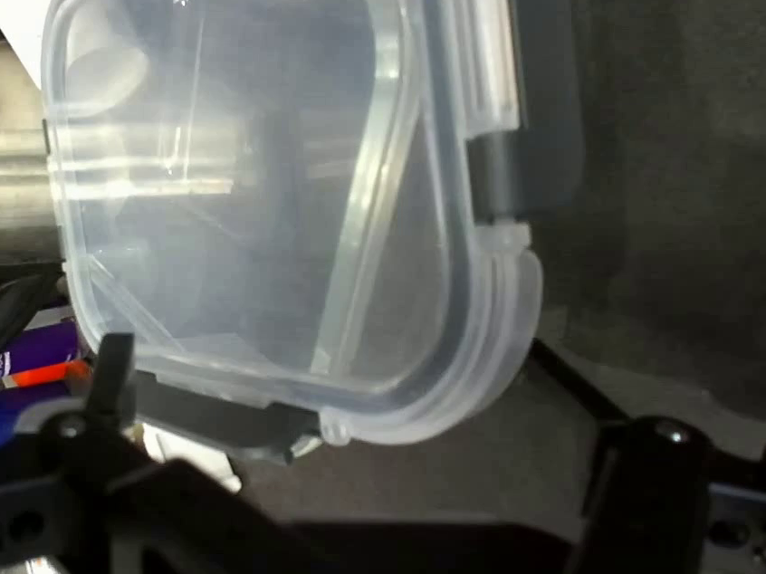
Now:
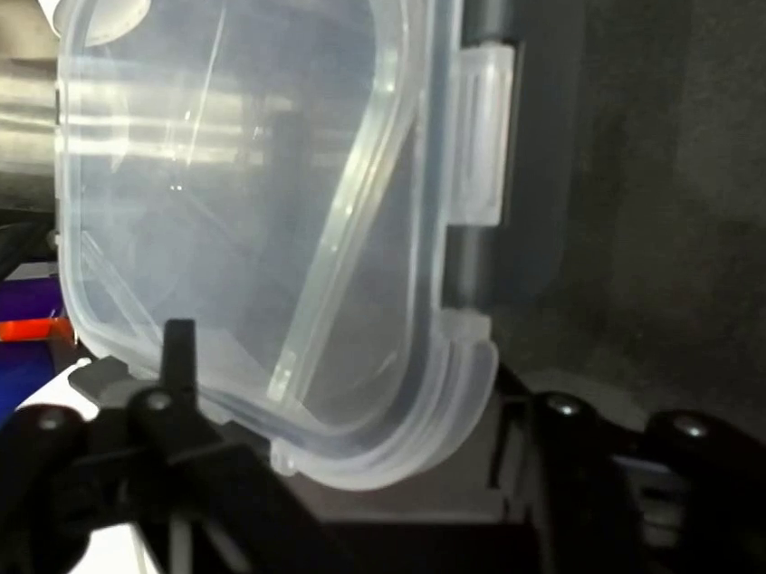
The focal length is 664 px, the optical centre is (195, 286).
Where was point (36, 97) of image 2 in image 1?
[29, 148]
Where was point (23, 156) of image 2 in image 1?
[25, 209]
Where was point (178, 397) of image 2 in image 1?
on the gripper
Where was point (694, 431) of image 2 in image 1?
on the gripper
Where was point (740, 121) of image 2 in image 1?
out of view
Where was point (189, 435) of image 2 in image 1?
on the gripper
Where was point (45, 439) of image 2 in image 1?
on the gripper
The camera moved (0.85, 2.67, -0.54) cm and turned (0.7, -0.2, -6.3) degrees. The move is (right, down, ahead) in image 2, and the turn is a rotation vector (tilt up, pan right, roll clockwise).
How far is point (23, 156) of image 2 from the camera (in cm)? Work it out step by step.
Match in image 1: (25, 209)
Lens distortion: small
Corrected for the turn = (25, 209) rotated by (-0.7, 0.2, 6.3) degrees = (37, 199)
Shift in y = 199 - 156 = 43 px
Pixels from centre = 199 - 286 = -87 px
Depth = (focal length * move down - pixels from centre * move ahead) / shift = (664 * 2.67 - (-87) * (-0.54)) / 43 = (1772.88 - 46.98) / 43 = 1725.9 / 43 = 40.1 cm
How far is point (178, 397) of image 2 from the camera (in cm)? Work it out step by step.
Match in image 1: it moves with the camera, so can't triangulate
Estimated depth ~ 12.3 cm
